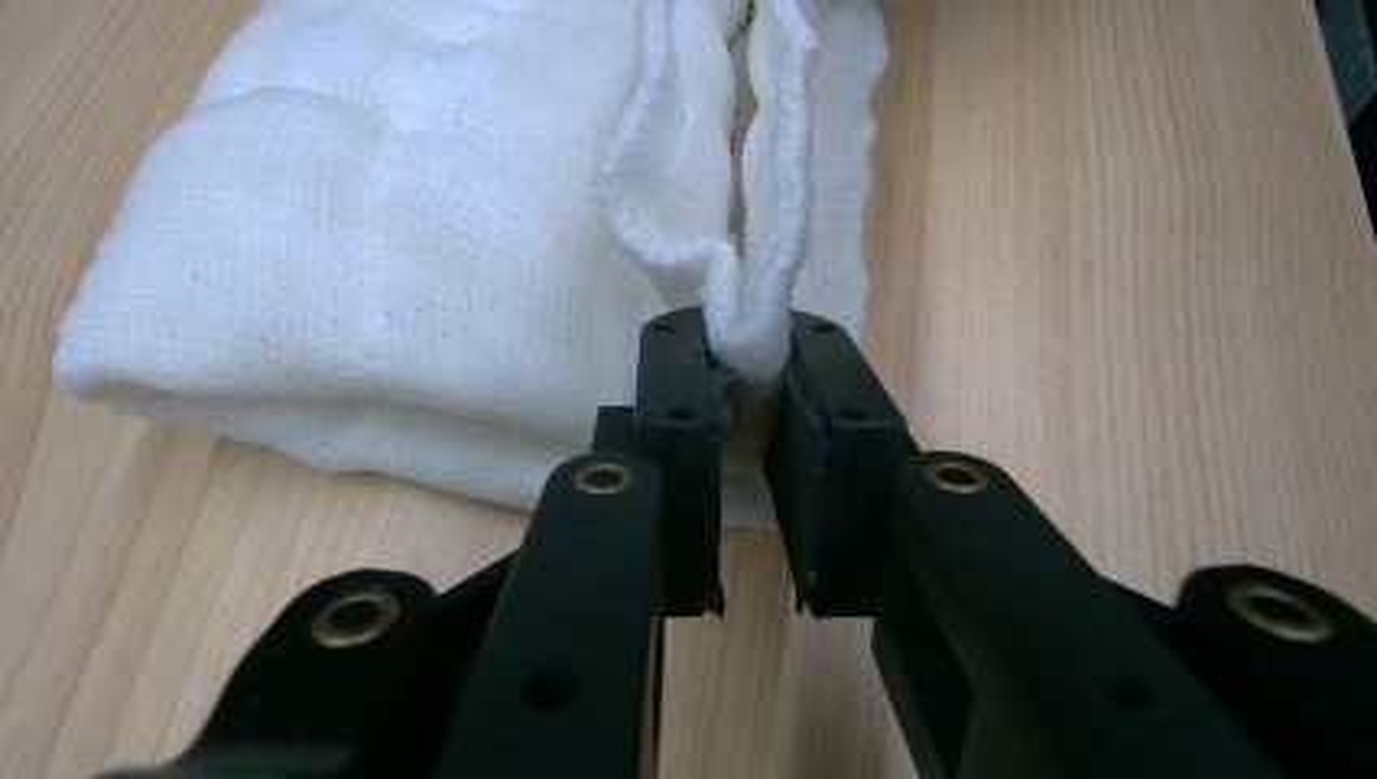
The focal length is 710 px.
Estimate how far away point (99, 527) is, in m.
0.129
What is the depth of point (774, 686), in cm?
11.0
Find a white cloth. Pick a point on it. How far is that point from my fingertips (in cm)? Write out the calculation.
Where the fingertips would meet: pixel (751, 402), depth ≈ 11.2 cm
White cloth: pixel (371, 300), depth ≈ 10.6 cm
Ahead = object depth − fingertip depth = 10.6 − 11.2 = -0.6 cm
Right of the fingertips ≈ -5.8 cm
Down from the fingertips ≈ -1.6 cm
Distance = √(ahead² + right² + down²) = √((-0.6)² + (-5.8)² + (-1.6)²) = 6.0 cm
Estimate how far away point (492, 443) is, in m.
0.116
